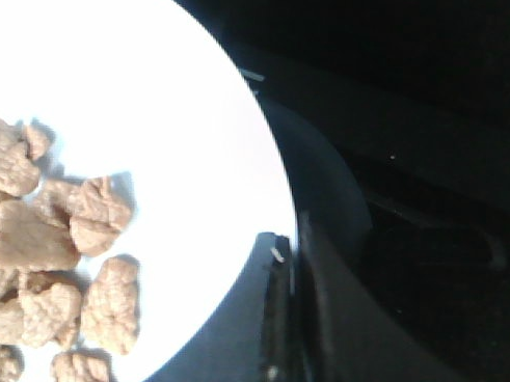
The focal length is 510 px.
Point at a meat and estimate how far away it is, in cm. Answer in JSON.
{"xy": [27, 246], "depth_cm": 14.1}
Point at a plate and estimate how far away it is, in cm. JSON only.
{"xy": [111, 48], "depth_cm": 13.6}
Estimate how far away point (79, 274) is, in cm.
14.7
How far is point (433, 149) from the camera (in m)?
0.17
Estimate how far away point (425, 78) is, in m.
0.18
